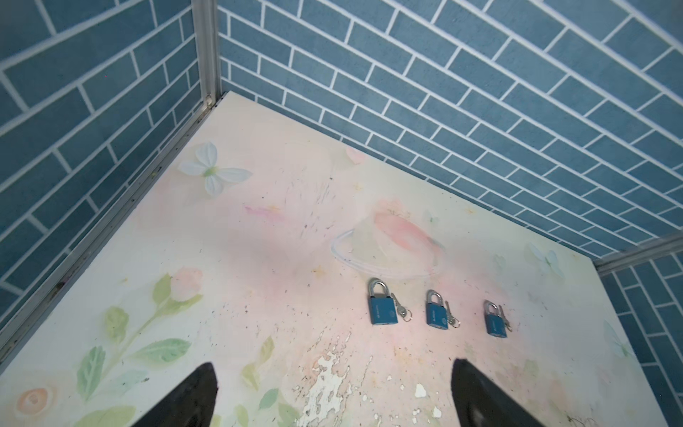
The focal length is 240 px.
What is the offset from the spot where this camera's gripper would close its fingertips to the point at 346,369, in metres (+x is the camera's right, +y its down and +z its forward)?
(0.021, 0.134, 0.254)

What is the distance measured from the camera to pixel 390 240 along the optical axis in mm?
493

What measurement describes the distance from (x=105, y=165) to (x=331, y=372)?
0.43 metres

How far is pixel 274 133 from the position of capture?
0.52 meters

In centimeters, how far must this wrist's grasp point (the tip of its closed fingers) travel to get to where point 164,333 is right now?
29.8

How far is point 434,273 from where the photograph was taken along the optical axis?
49.1 cm

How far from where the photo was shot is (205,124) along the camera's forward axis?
47.8cm

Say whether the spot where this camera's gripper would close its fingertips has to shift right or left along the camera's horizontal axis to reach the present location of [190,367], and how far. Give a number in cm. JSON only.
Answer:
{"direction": "left", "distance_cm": 17.1}

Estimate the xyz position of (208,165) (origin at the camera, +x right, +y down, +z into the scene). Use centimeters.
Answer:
(-22.5, -11.4, 43.4)

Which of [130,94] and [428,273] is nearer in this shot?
[130,94]

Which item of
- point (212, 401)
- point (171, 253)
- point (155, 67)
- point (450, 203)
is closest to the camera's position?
point (212, 401)

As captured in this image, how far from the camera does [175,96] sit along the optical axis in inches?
17.76

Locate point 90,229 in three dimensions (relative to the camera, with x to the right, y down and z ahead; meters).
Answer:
(-0.365, -0.007, 0.361)

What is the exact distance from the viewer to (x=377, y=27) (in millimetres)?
417

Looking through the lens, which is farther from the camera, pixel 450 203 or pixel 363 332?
pixel 450 203

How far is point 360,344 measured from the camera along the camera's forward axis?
372mm

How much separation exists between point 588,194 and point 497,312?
380 mm

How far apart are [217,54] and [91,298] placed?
18.51 inches

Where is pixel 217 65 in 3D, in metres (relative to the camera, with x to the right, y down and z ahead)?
(-0.245, -0.335, 0.512)

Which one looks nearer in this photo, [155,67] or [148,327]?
[148,327]

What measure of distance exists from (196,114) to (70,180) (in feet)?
0.84

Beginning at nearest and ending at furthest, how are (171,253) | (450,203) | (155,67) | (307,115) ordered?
1. (171,253)
2. (155,67)
3. (307,115)
4. (450,203)

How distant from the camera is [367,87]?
19.48 inches

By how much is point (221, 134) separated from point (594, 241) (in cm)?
102.9

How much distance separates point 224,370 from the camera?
300 millimetres

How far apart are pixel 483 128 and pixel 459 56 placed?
6.18 inches

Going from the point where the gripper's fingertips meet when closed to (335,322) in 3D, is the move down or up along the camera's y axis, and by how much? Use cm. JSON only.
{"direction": "down", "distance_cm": 7.9}
